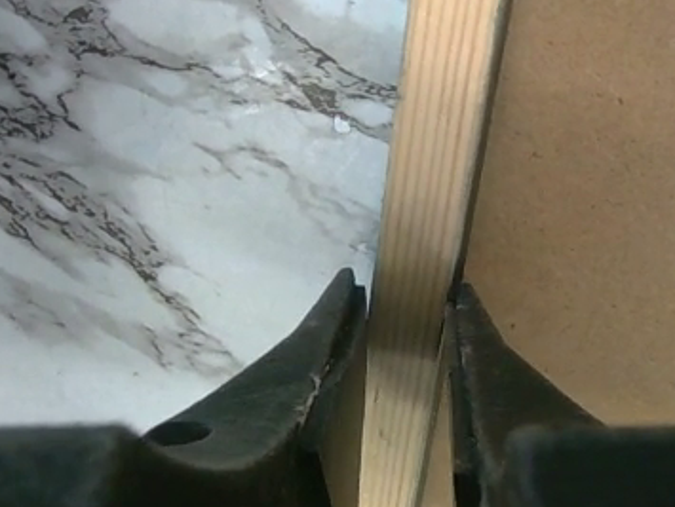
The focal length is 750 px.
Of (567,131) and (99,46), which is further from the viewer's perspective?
(99,46)

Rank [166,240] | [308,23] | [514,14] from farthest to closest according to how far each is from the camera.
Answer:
[166,240], [308,23], [514,14]

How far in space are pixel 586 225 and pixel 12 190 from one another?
0.12 metres

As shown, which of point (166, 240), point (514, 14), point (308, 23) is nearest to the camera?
point (514, 14)

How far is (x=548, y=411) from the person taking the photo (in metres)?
0.08

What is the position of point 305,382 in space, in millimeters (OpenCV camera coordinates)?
(-4, 16, 94)

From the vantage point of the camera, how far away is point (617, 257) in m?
0.14

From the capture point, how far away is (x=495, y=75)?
0.12 meters

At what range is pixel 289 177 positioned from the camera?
0.16 meters

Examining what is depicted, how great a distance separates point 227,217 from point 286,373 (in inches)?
2.94

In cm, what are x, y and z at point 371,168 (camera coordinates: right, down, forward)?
(0.7, -1.8, 15.3)

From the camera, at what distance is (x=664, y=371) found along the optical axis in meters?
0.15

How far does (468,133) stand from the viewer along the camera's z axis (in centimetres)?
12.3

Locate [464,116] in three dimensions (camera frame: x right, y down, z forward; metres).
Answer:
(0.021, -0.023, 0.122)

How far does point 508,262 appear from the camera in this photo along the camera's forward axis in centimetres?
14.4

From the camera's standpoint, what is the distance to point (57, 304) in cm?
18.9

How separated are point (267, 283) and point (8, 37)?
0.07 meters

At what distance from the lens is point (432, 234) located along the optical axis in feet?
0.44

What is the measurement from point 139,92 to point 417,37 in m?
0.07

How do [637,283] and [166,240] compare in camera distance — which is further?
[166,240]

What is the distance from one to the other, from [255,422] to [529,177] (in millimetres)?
76

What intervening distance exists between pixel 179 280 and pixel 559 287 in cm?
8.6
